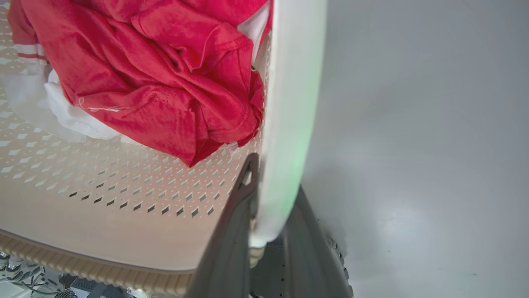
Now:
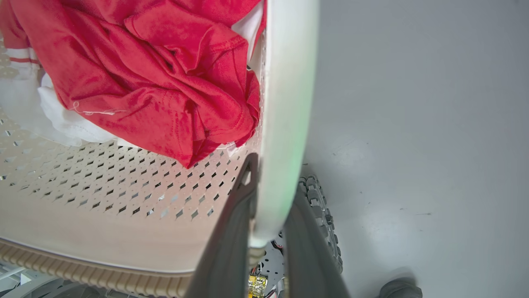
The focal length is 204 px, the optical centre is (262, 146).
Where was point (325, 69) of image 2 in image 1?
[351, 110]
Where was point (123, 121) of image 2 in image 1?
moved
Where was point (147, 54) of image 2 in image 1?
moved
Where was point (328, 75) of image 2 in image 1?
[355, 118]
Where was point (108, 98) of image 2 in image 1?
moved
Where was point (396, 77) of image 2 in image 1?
[454, 122]
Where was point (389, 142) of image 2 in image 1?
[432, 200]
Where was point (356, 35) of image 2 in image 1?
[402, 65]
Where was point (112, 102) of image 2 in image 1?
moved
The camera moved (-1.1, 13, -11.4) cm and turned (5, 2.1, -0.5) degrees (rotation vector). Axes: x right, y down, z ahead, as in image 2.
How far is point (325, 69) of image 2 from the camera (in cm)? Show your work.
Match in image 1: (351, 110)
Lens distortion: small
Without the rotation = (351, 110) rotated by (-5, -2.1, 0.5) degrees = (342, 129)
Parallax in y = 129 - 69 = 60 px
Pixels from centre = 129 - 146 = -17 px
Depth = (focal length × move down - pixels from centre × move ahead) / parallax = (204 × 13 - (-17) × (-11.4)) / 60 = (2652 - 193.8) / 60 = 2458.2 / 60 = 41.0 cm
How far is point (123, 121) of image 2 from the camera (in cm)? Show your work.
Match in image 1: it moved, so can't triangulate
Depth ≈ 18.3 cm
